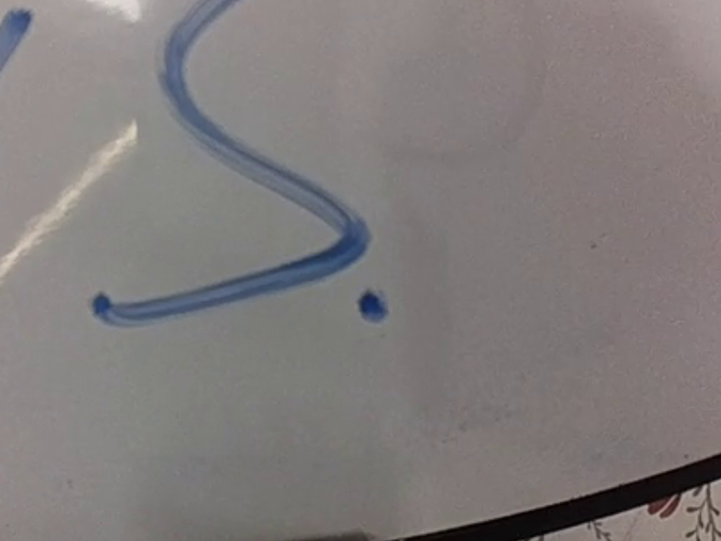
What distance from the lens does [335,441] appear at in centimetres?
7.0

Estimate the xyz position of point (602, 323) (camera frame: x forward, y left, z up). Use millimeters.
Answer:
(68, -29, -6)

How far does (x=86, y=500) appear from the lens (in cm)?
6.6

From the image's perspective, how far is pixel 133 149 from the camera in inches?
2.13

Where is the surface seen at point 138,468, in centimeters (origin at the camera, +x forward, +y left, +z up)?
(6.6, 2.6, -2.3)

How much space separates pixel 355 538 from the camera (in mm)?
76

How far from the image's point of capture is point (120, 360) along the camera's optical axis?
0.062 meters

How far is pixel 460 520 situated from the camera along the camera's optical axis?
0.254 ft

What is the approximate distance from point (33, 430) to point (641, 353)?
7.4 cm

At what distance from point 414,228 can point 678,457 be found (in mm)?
56

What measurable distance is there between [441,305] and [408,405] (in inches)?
0.50

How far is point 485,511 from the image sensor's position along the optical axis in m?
0.077

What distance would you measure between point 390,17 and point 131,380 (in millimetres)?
46

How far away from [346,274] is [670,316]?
0.135ft

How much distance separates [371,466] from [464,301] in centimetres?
2.3

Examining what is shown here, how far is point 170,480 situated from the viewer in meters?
0.067

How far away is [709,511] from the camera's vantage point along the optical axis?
115 mm

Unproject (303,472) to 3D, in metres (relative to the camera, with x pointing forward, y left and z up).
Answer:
(0.071, 0.007, -0.024)
